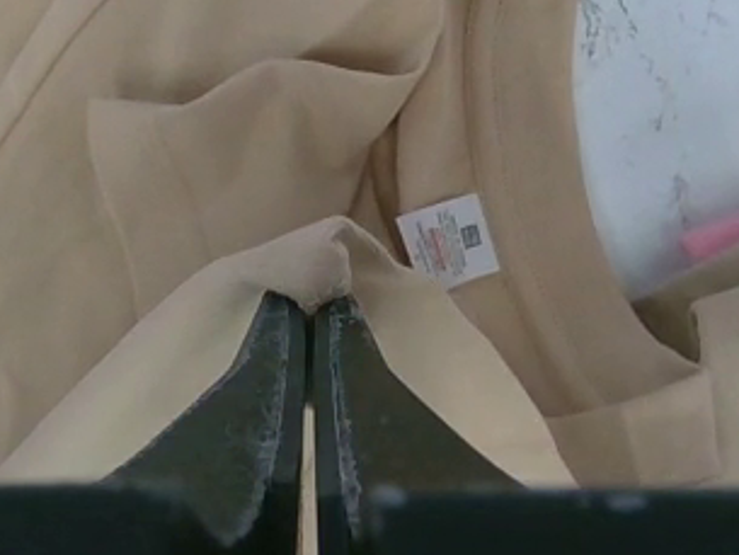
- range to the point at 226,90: 9.9 inches
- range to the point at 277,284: 5.8 inches
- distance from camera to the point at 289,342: 4.8 inches
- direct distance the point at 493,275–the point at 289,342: 6.7 inches
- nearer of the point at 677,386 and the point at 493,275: The point at 677,386
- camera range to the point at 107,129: 10.3 inches
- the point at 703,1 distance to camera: 10.8 inches
